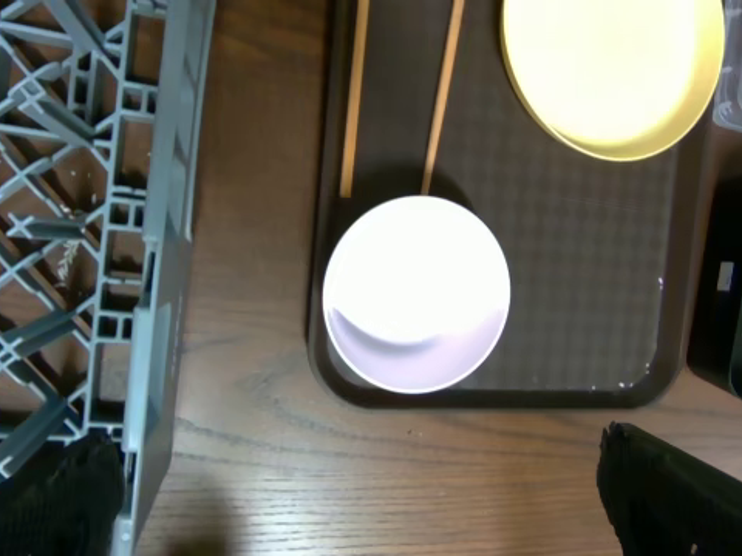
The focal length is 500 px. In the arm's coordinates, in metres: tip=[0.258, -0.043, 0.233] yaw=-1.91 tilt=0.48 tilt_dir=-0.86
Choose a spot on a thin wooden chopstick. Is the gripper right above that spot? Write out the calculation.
Thin wooden chopstick: pixel (452, 33)
Going straight down, the gripper lands at: (258, 312)
Offset right in the image ≈ 0.129 m
Offset up in the image ≈ 0.192 m
Image right, in the arm's axes = (cos(yaw), sin(yaw)) = (cos(-1.91), sin(-1.91)) = (-0.333, -0.943)
Image up, in the arm's axes = (-sin(yaw), cos(yaw)) = (0.943, -0.333)
Move = offset right × image right + offset up × image up = 0.129 × (-0.333, -0.943) + 0.192 × (0.943, -0.333) = (0.138, -0.186) m
New position = tip + move = (0.258, -0.043) + (0.138, -0.186) = (0.396, -0.229) m
Distance to move = √(0.138² + (-0.186)²) = 0.232 m
Lined up (within 0.02 m)? 0.232 ≥ 0.02, so no
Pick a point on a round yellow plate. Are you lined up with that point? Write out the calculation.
Round yellow plate: pixel (614, 61)
Going straight down, the gripper lands at: (258, 312)
Offset right in the image ≈ 0.262 m
Offset up in the image ≈ 0.187 m
Image right, in the arm's axes = (cos(yaw), sin(yaw)) = (cos(-1.91), sin(-1.91)) = (-0.333, -0.943)
Image up, in the arm's axes = (-sin(yaw), cos(yaw)) = (0.943, -0.333)
Move = offset right × image right + offset up × image up = 0.262 × (-0.333, -0.943) + 0.187 × (0.943, -0.333) = (0.089, -0.309) m
New position = tip + move = (0.258, -0.043) + (0.089, -0.309) = (0.347, -0.352) m
Distance to move = √(0.089² + (-0.309)²) = 0.322 m
Lined up (within 0.02 m)? 0.322 ≥ 0.02, so no
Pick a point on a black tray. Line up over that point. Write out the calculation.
Black tray: pixel (592, 221)
Going straight down, the gripper lands at: (258, 312)
Offset right in the image ≈ 0.249 m
Offset up in the image ≈ 0.066 m
Image right, in the arm's axes = (cos(yaw), sin(yaw)) = (cos(-1.91), sin(-1.91)) = (-0.333, -0.943)
Image up, in the arm's axes = (-sin(yaw), cos(yaw)) = (0.943, -0.333)
Move = offset right × image right + offset up × image up = 0.249 × (-0.333, -0.943) + 0.066 × (0.943, -0.333) = (-0.021, -0.257) m
New position = tip + move = (0.258, -0.043) + (-0.021, -0.257) = (0.237, -0.300) m
Distance to move = √((-0.021)² + (-0.257)²) = 0.258 m
Lined up before moving (within 0.02 m)? 0.258 ≥ 0.02, so no
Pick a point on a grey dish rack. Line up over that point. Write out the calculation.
Grey dish rack: pixel (2, 110)
Going straight down, the gripper lands at: (258, 312)
Offset right in the image ≈ -0.141 m
Offset up in the image ≈ 0.116 m
Image right, in the arm's axes = (cos(yaw), sin(yaw)) = (cos(-1.91), sin(-1.91)) = (-0.333, -0.943)
Image up, in the arm's axes = (-sin(yaw), cos(yaw)) = (0.943, -0.333)
Move = offset right × image right + offset up × image up = -0.141 × (-0.333, -0.943) + 0.116 × (0.943, -0.333) = (0.156, 0.094) m
New position = tip + move = (0.258, -0.043) + (0.156, 0.094) = (0.414, 0.051) m
Distance to move = √(0.156² + 0.094²) = 0.182 m
Lined up before moving (within 0.02 m)? 0.182 ≥ 0.02, so no
